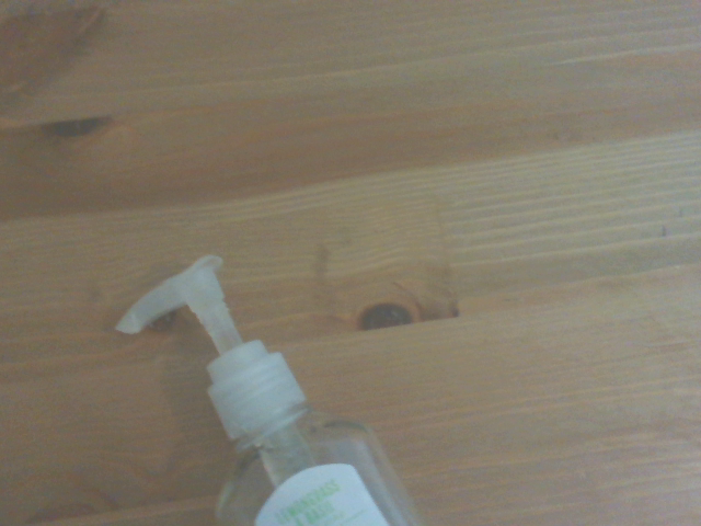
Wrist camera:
1. camera to the spot at x=81, y=267 distance pls
Give it in cm.
Approx. 23.4 centimetres
2. What is the distance between the camera and the spot at x=669, y=238 (cm)?
Approx. 24.6 centimetres
3. closer one? the spot at x=623, y=76 / the spot at x=52, y=498
The spot at x=52, y=498
4. So is the spot at x=458, y=70 further from the camera than 10 centimetres, would you say?
Yes
